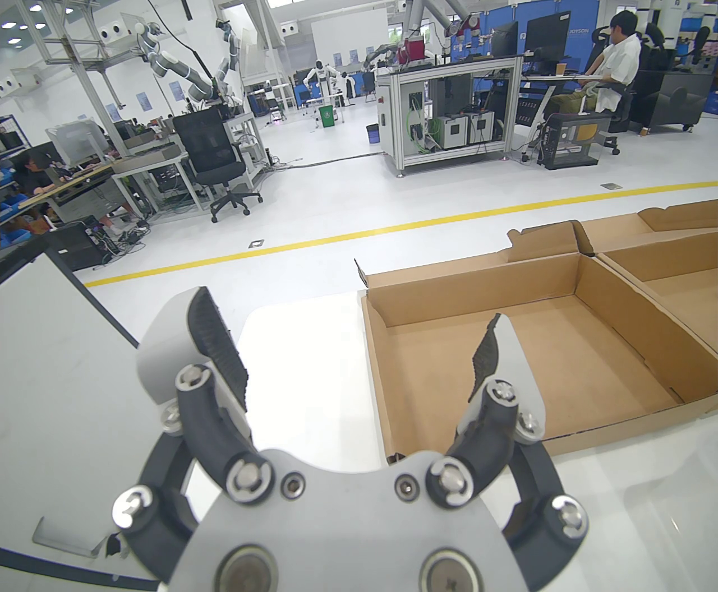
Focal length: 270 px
Depth to point <597, 508>, please.
1) 2.3 ft
2) 0.7 ft
3) 1.0 ft
4) 1.5 ft
2
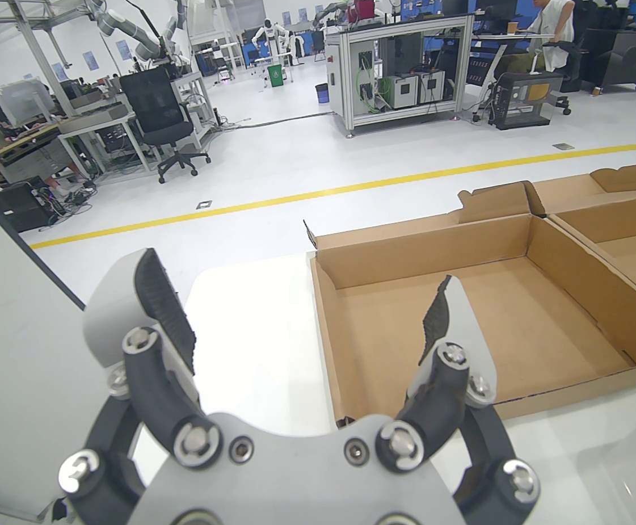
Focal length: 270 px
Depth to point <544, 108>, please.
1) 5.4 ft
2) 9.1 ft
2
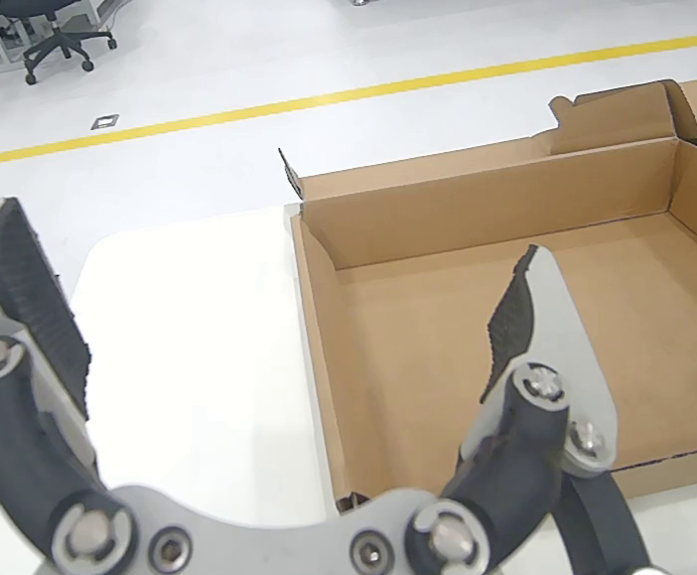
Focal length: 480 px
Depth to point <200, 79>, please.
1) 7.6 ft
2) 4.7 ft
3) 2.9 ft
4) 1.8 ft
1
